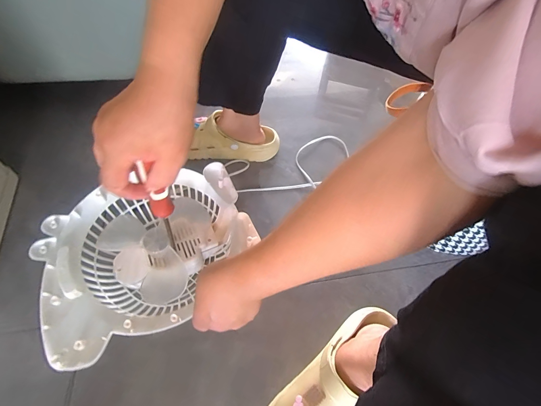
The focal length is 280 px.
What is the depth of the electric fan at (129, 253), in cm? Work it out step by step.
Endpoints: (39, 321), (253, 223)
Physical span ~ 35.3 cm
Span in pixels = sqrt((253 - 39)**2 + (321 - 223)**2) = 235 px
Distance from the camera = focal length * physical span / span in pixels = 280 * 35.3 / 235 = 42.1 cm
